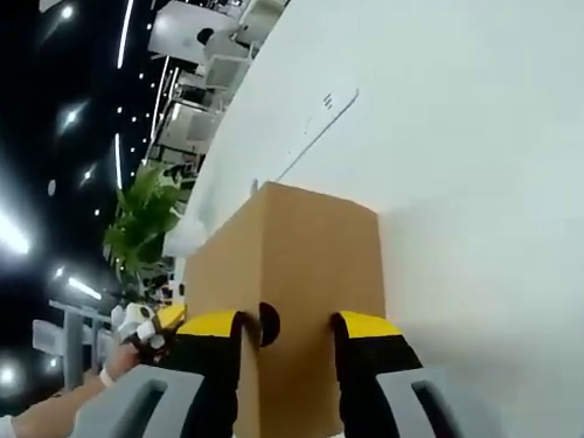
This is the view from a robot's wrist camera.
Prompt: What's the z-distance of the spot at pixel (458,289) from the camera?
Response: 4.5 inches.

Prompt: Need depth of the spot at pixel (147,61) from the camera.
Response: 150.6 inches.

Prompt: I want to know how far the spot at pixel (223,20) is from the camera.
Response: 147.7 inches.

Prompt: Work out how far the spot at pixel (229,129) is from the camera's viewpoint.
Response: 31.5 inches.

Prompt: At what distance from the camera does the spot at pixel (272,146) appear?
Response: 15.7 inches.

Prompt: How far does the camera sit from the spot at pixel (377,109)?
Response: 7.8 inches.

